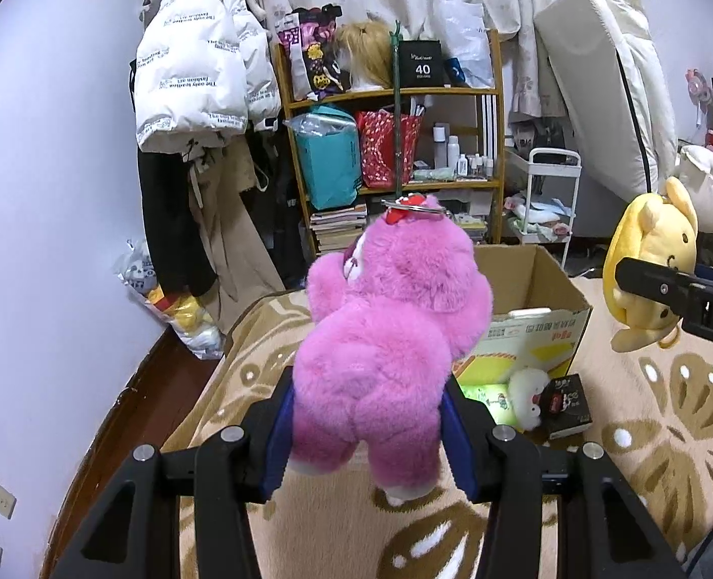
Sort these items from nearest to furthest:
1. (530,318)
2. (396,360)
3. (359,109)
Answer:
(396,360) → (530,318) → (359,109)

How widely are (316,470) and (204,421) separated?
12.31 inches

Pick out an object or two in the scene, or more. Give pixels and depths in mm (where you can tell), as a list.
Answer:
- pink plush bear (387, 338): 94 mm
- beige patterned blanket (676, 419)
- metal keyring (413, 208)
- small white plush (529, 394): 253 mm
- small black box (567, 404): 248 mm
- open cardboard box (550, 287): 326 mm

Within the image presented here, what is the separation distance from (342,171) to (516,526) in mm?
970

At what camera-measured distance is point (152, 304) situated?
86.3 centimetres

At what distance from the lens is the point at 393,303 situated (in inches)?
4.07

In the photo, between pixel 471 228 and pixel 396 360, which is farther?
pixel 471 228

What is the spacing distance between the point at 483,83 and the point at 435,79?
6.18 inches

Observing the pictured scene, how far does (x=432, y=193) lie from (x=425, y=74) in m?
0.423

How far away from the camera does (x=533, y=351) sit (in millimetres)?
266

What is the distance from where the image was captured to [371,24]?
736 mm

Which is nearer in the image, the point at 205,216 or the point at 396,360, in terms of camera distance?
the point at 396,360

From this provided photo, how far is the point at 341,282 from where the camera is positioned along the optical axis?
0.117 metres

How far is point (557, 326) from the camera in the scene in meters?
0.247

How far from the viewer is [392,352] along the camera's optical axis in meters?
0.092

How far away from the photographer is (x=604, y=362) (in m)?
0.303

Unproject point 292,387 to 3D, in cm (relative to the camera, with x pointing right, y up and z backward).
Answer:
(-2.2, -3.2, -9.9)

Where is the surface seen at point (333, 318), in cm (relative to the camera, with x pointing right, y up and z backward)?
(-0.8, -1.0, -10.4)
